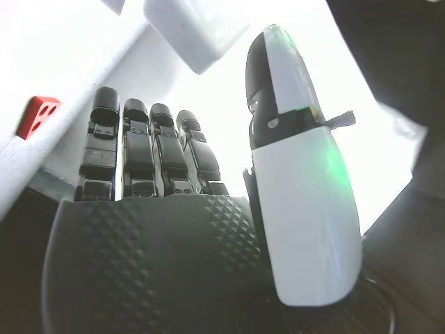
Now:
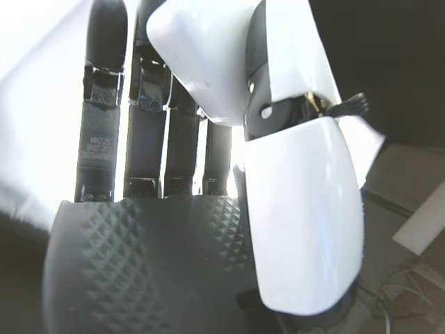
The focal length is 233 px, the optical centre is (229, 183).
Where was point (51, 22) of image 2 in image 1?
[115, 61]
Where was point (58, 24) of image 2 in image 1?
[119, 63]
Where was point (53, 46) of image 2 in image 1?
[116, 80]
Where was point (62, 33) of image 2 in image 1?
[122, 69]
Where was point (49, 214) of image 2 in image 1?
hidden
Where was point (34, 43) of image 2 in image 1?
[103, 79]
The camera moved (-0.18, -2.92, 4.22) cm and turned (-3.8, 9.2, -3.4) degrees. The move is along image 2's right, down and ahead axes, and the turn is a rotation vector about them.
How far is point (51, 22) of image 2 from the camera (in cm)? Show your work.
In image 1: (115, 61)
Lens distortion: too large to triangulate
Estimated depth ~ 28.7 cm
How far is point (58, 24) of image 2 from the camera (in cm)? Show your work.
In image 1: (119, 63)
Lens distortion: too large to triangulate
Estimated depth ~ 30.6 cm
